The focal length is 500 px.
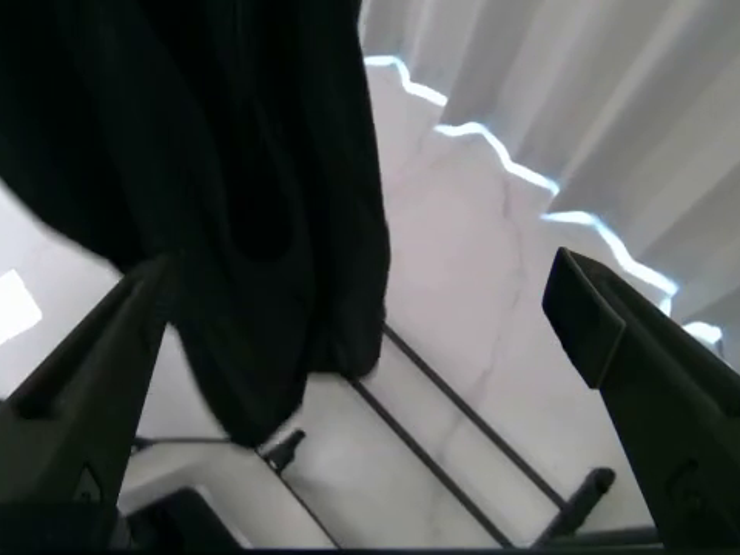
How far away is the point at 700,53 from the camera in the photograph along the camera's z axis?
0.948m

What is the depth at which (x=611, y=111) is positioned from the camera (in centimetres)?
112.6

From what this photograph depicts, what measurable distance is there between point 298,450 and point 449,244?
2.074 feet

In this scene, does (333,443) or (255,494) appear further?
(333,443)

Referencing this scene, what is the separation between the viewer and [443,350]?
3.795ft

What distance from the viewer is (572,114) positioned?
120.8 cm

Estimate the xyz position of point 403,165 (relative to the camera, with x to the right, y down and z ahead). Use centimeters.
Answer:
(8.9, -31.2, 140.4)

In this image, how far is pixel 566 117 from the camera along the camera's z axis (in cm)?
122.7

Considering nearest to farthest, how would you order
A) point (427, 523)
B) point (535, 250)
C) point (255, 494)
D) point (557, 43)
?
point (255, 494) < point (427, 523) < point (557, 43) < point (535, 250)

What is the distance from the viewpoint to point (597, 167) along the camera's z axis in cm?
121.7

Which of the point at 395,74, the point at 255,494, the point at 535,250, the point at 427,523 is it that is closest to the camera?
the point at 255,494

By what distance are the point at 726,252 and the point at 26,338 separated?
1.516 meters

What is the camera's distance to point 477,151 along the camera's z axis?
145.6cm

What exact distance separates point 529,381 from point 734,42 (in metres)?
0.734

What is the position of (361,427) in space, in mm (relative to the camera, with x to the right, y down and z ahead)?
(-19, 313, 1040)

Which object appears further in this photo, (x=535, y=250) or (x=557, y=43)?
(x=535, y=250)

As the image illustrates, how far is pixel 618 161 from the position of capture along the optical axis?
1181 millimetres

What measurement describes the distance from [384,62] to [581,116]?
0.660m

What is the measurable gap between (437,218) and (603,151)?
40.9 centimetres

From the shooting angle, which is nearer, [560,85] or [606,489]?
[606,489]

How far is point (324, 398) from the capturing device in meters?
1.056

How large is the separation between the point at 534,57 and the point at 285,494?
1091 millimetres

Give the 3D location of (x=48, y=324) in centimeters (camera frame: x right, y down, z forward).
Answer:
(-71.0, 10.4, 103.6)
